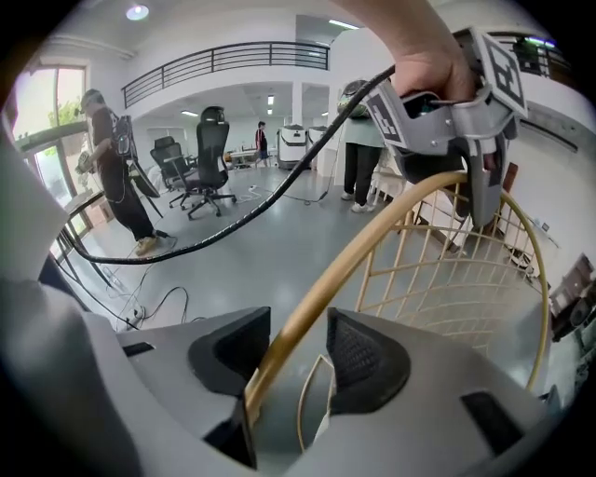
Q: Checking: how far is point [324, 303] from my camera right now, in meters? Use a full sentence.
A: Point [324, 303] appears at a camera distance of 0.080 m.
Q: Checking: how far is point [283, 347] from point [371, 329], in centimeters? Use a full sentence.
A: Point [371, 329] lies at a distance from point [283, 347] of about 5.4 cm.
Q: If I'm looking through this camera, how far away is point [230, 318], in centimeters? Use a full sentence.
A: The camera is separated from point [230, 318] by 7.4 cm.
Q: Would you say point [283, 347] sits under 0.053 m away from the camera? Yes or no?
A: no
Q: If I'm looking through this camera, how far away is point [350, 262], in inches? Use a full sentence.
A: Along the camera's viewing axis, point [350, 262] is 3.2 in out.
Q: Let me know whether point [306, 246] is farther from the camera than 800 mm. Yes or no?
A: yes
